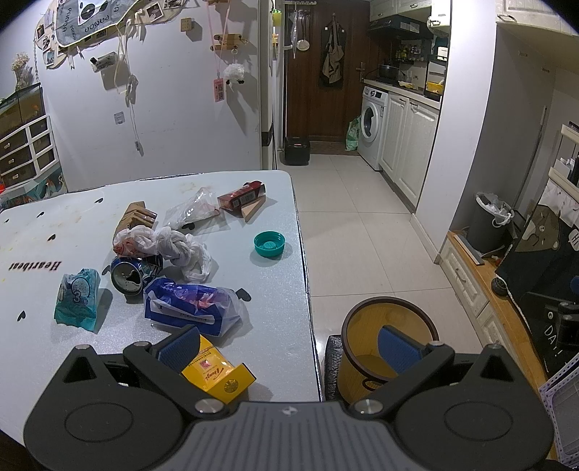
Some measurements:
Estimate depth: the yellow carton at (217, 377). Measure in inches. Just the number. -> 9.9
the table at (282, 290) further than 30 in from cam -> No.
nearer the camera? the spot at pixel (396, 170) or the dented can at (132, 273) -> dented can at (132, 273)
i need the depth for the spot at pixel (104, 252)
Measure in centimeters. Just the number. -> 44.1
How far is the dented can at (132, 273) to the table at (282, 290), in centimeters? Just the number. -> 22.0
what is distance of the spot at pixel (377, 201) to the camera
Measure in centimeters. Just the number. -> 209.7
